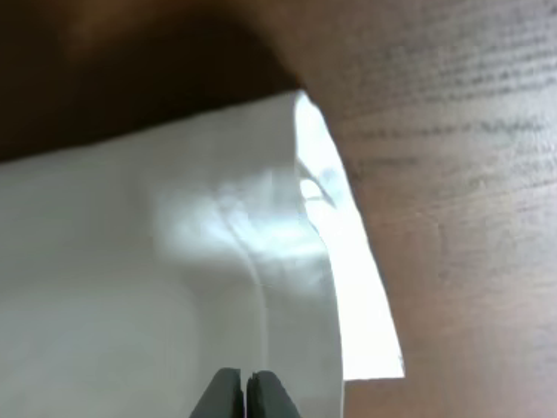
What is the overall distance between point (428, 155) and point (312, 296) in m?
0.06

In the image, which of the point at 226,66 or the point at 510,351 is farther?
the point at 510,351

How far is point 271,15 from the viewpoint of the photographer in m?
0.12

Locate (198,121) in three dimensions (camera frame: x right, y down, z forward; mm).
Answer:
(-23, -25, 138)

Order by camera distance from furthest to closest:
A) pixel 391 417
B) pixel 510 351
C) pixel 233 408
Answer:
pixel 391 417
pixel 510 351
pixel 233 408

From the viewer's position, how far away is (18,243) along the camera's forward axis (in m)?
0.16

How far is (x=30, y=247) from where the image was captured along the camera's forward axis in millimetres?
162

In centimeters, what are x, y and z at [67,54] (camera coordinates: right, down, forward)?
(-5.6, -4.1, 12.4)

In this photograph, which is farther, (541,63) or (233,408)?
(541,63)

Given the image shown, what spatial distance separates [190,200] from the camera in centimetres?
14.7

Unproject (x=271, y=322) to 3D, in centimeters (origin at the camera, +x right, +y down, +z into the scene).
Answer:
(-0.3, 3.9, 16.7)

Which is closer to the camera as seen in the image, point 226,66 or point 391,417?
point 226,66

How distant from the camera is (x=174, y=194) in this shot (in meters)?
0.15

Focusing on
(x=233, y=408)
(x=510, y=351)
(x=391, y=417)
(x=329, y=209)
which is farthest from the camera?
(x=391, y=417)

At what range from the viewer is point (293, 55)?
0.12 metres

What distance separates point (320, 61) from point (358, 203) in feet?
0.17

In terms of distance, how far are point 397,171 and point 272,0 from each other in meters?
0.06

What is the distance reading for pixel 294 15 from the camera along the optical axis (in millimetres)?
118

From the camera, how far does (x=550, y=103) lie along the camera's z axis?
0.439 ft

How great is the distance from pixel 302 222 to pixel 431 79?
54mm

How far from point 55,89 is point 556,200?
15.6 centimetres

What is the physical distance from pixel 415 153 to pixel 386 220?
28mm

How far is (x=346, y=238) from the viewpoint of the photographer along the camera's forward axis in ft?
0.54
